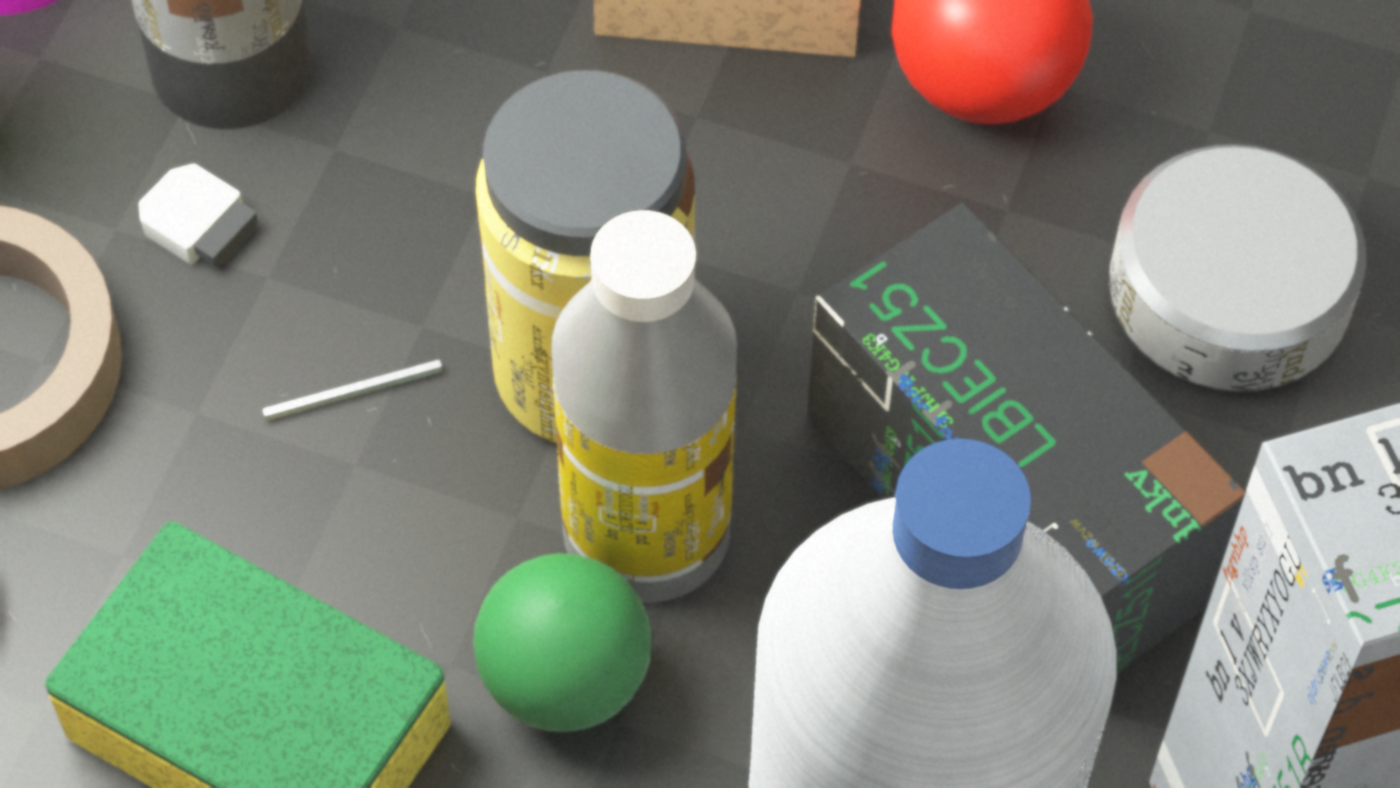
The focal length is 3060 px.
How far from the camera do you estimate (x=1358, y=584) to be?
30.52 inches

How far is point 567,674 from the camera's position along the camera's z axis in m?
0.950

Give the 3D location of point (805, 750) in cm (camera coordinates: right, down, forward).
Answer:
(2.5, 8.5, 73.4)

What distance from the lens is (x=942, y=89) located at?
1.084m

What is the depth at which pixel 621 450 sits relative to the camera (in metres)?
0.931

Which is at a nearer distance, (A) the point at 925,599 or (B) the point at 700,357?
(A) the point at 925,599

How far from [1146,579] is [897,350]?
0.354 feet

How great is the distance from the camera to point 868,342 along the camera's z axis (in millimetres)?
980

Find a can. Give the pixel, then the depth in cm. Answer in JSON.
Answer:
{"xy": [1237, 267], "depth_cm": 104.5}

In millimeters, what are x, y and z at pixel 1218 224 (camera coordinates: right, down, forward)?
(179, -58, 1054)

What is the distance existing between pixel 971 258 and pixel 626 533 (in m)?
0.144

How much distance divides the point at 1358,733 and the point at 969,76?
33.5 centimetres

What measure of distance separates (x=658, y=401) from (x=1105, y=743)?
19.8 cm

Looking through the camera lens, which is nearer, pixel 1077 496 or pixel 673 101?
pixel 1077 496

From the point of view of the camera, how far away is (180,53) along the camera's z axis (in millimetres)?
1078

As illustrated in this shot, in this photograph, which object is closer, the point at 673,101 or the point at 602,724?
the point at 602,724

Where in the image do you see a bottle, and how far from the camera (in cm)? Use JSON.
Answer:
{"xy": [646, 411], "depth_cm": 91.4}

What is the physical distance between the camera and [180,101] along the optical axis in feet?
3.629

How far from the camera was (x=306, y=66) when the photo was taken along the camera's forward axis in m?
1.118
